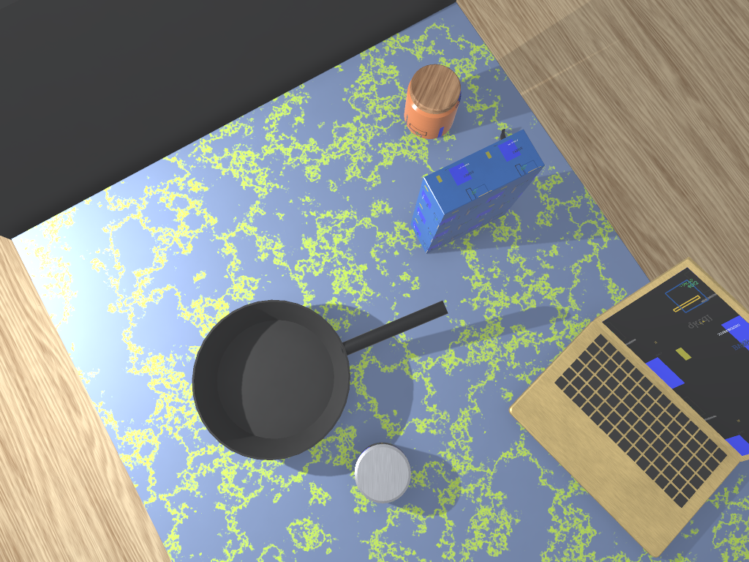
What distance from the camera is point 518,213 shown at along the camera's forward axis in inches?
37.16

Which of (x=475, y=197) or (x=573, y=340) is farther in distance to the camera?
(x=573, y=340)

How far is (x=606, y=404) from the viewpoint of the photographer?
87.5cm

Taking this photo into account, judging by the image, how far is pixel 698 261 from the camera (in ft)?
5.130

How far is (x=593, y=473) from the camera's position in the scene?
857 millimetres

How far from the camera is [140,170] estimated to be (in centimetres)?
97.0

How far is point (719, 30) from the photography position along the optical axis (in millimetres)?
1698

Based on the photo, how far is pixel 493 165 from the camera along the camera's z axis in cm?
72.6

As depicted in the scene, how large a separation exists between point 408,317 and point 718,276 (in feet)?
3.799

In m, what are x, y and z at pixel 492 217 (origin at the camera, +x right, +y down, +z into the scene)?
(0.193, -0.103, 0.909)

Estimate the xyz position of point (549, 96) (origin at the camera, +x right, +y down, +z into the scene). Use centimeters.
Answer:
(52.0, -54.8, 165.0)

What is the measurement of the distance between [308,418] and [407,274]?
0.923 feet

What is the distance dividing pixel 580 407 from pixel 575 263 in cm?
23.6

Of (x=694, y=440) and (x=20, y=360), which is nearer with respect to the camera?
(x=694, y=440)

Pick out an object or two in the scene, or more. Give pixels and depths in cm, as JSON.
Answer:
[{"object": "laptop", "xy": [649, 403], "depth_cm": 87.6}, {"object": "pan", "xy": [280, 376], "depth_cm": 88.5}]

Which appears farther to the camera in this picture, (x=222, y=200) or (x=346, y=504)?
(x=222, y=200)

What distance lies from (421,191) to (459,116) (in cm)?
28.0

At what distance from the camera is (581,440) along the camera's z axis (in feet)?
2.839
